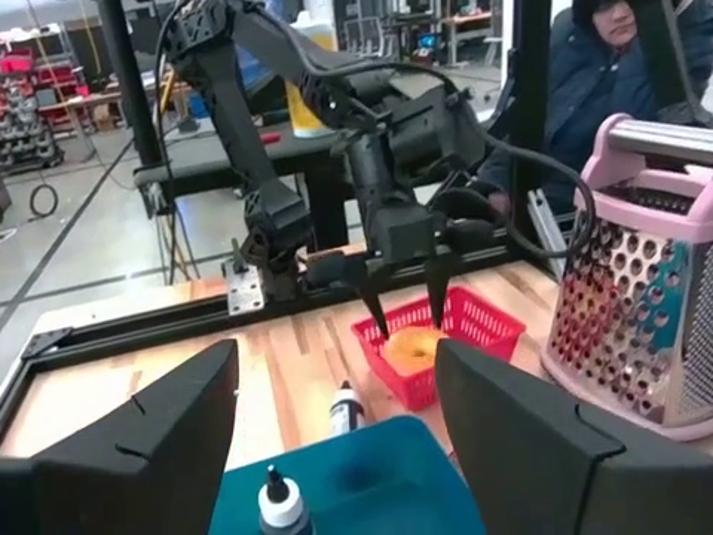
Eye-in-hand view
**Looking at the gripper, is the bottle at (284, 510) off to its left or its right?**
Left.

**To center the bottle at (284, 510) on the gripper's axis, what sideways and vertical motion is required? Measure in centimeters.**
1.9 centimeters to the left and 19.3 centimeters down.

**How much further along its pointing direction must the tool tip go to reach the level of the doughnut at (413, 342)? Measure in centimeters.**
37.2 centimeters.

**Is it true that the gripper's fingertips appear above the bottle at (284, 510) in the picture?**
Yes.

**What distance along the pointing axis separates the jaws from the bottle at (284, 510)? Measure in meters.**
0.140 meters.

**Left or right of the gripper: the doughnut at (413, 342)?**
Right.

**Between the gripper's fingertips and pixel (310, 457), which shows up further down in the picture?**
Pixel (310, 457).

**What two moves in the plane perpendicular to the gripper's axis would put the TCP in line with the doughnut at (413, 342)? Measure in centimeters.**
11.6 centimeters to the right and 19.6 centimeters down.

